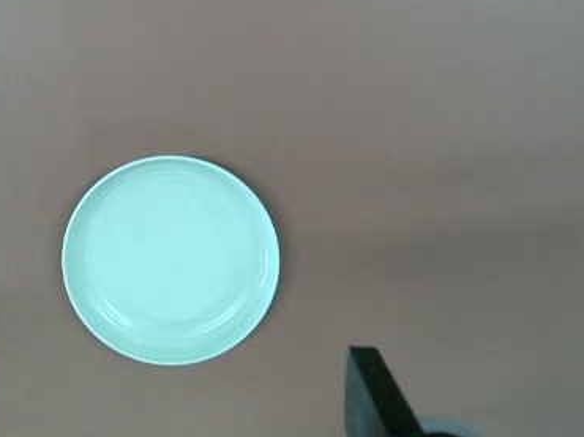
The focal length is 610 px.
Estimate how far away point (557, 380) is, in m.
0.594
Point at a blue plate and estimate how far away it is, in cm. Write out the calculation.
Position in the image: (171, 242)
Opposite edges: (62, 260), (278, 260)
Size in pixels = 278 - 62 = 216 px
Real size: about 19.7 cm
Distance = focal length * real size / size in pixels = 610 * 19.7 / 216 = 55.6 cm
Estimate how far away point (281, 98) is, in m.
0.560
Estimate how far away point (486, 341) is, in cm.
58.9
